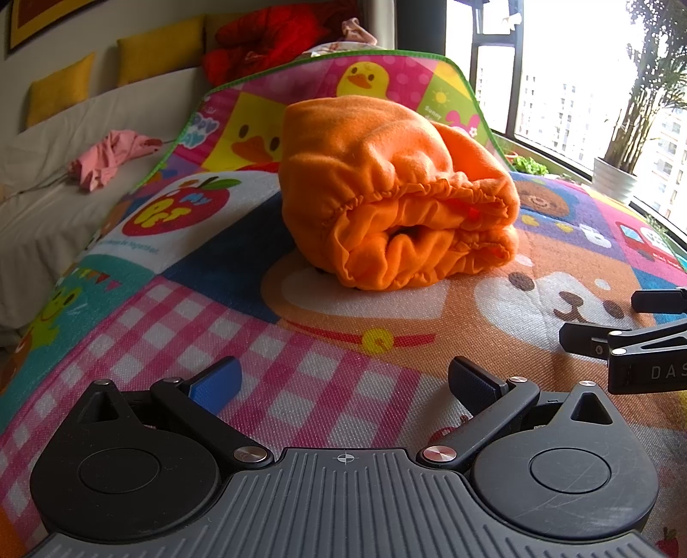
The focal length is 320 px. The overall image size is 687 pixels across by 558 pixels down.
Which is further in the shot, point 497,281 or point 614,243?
point 614,243

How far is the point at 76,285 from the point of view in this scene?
0.208m

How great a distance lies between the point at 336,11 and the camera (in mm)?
782

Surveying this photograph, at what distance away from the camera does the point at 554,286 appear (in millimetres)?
206

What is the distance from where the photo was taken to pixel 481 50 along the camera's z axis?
2370 mm

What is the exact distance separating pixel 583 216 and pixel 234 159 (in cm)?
64.3

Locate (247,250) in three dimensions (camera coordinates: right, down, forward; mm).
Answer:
(-74, -25, 237)

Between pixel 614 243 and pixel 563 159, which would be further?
pixel 563 159

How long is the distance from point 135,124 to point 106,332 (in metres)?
1.152

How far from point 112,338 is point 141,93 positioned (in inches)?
47.85

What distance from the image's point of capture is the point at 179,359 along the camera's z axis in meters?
0.154

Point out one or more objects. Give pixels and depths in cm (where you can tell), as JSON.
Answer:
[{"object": "colourful play mat", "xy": [300, 378], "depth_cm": 15.2}, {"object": "folded orange fleece garment", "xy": [395, 193], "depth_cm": 17.6}, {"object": "white sofa", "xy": [56, 206]}, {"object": "pink garment", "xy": [112, 156], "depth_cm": 69.4}]

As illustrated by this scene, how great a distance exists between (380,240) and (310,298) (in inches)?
2.24

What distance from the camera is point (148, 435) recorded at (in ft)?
0.197

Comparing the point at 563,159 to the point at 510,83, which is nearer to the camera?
the point at 563,159

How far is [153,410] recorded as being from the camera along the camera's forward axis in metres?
0.083

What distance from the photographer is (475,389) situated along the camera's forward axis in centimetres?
11.0

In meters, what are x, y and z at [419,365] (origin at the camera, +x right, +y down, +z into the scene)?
(0.039, 0.042, 0.157)
